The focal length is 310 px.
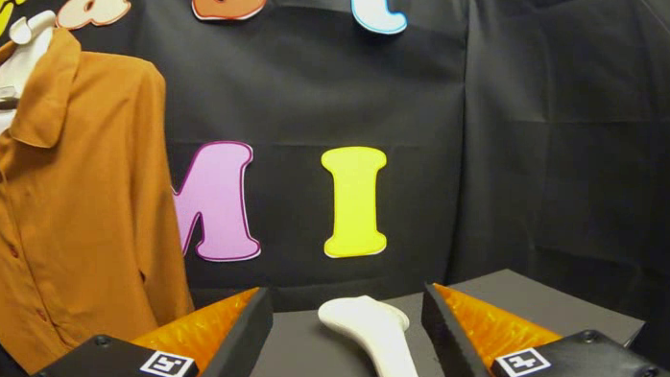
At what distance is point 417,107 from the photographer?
840 millimetres

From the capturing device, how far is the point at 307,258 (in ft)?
2.588

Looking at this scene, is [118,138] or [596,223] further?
[596,223]

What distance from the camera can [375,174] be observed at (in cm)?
82.0

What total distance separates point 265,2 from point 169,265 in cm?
72.7

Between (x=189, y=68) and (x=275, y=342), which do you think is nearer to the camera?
(x=275, y=342)

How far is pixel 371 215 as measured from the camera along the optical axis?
832 millimetres

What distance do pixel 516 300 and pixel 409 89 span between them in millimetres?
680

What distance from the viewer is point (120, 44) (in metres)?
0.542

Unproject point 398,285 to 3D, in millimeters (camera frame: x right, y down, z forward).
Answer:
(187, 338, 894)

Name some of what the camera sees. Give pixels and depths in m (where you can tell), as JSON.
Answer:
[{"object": "orange shirt", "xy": [63, 203]}, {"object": "white garment steamer", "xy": [391, 371], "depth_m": 0.240}, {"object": "mannequin", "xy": [16, 64]}]

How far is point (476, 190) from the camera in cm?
91.3

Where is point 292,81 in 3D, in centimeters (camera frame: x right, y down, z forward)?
(-10.6, -29.6, 71.5)

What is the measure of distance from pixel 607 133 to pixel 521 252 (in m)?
0.463

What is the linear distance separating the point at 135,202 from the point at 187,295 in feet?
0.463

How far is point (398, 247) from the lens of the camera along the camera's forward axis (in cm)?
87.4

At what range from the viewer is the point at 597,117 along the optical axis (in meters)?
0.546

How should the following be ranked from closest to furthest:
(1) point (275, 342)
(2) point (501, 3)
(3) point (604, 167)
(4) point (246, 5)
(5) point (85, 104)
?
(5) point (85, 104)
(1) point (275, 342)
(3) point (604, 167)
(4) point (246, 5)
(2) point (501, 3)
